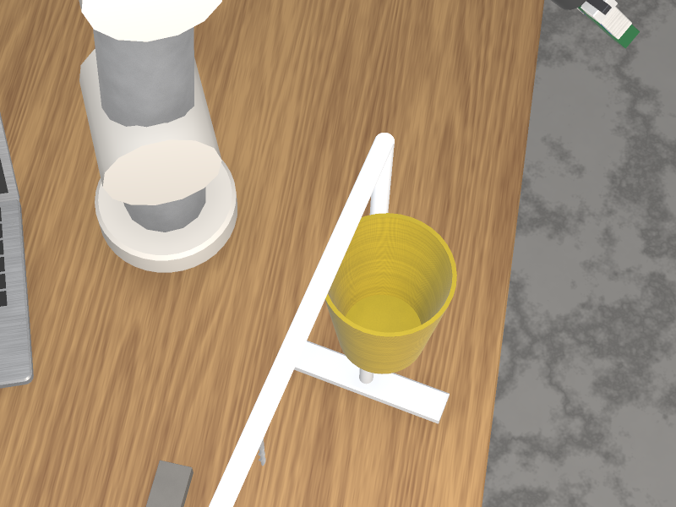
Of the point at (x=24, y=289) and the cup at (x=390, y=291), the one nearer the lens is the cup at (x=390, y=291).
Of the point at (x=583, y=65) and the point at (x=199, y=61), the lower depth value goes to the point at (x=199, y=61).
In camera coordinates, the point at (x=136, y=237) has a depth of 1.37 m.
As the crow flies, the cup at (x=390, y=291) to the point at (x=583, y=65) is 1.69 m.
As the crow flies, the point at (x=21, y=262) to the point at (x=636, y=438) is 1.24 m.
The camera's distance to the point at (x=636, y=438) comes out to 2.28 m.
